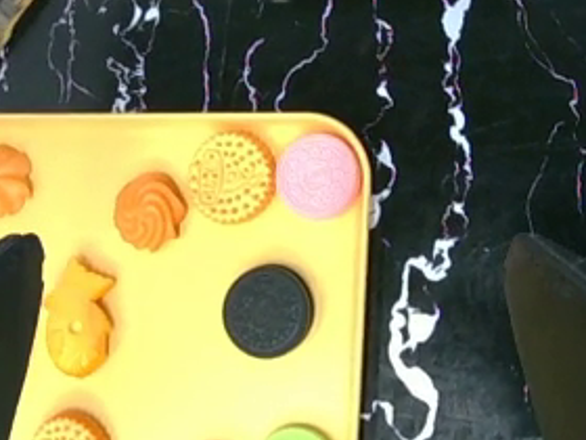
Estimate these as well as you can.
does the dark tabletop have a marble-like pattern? Yes, it has white veins running through it like marble.
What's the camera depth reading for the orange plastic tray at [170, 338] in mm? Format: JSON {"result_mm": 443}
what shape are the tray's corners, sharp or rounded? The visible tray corner is rounded.
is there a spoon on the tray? No, no spoon visible.
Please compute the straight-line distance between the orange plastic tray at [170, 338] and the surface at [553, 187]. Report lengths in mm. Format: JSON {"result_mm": 211}
